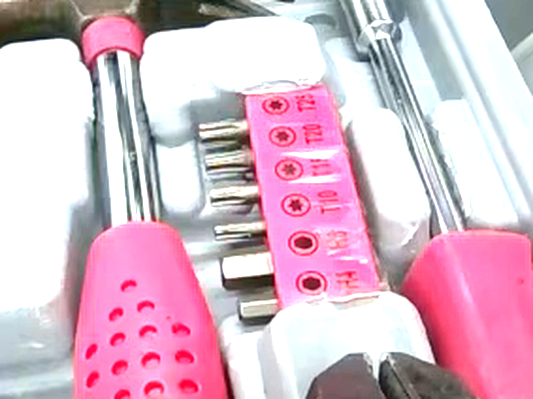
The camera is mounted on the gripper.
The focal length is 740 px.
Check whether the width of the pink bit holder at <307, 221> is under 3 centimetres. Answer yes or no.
yes
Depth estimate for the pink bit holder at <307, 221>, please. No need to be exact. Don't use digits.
twelve centimetres
